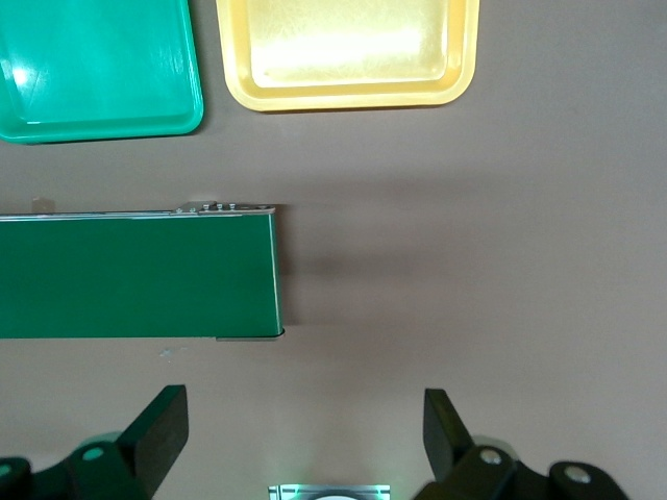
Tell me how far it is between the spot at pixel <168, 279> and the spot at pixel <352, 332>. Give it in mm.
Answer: It's about 249 mm.
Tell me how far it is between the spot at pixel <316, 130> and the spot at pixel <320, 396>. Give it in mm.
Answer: It's about 376 mm.
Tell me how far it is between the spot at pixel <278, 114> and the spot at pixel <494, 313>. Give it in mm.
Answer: It's about 378 mm.
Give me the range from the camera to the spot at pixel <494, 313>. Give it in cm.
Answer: The depth is 54.2 cm.
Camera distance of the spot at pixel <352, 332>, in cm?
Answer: 55.8 cm.
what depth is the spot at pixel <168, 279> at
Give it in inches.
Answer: The spot at pixel <168, 279> sits about 18.3 in away.
